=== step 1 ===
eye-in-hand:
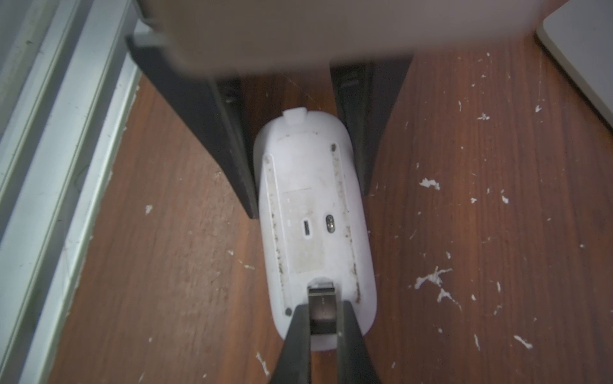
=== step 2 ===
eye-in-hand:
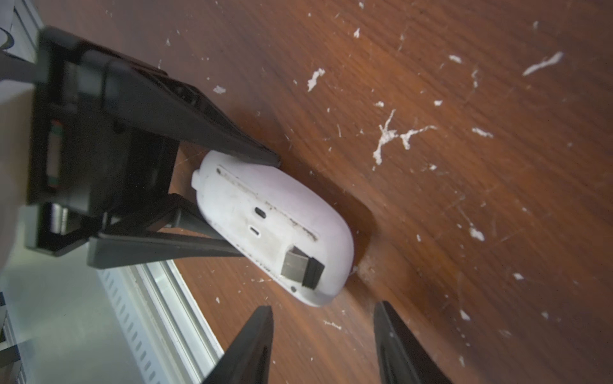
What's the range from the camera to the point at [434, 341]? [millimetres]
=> Somewhere near 107 mm.
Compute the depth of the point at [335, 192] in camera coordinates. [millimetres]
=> I'd estimate 126 mm.
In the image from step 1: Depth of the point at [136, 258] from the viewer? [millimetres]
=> Maybe 120 mm.
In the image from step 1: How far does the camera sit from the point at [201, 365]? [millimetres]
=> Around 110 mm.
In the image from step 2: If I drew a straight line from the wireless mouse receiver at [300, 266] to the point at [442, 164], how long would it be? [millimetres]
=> 82 mm
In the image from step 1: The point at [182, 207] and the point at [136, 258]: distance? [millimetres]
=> ~35 mm
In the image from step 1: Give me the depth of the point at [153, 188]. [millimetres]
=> The depth is 128 mm.
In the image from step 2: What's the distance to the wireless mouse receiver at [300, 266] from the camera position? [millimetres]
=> Roughly 107 mm from the viewpoint.
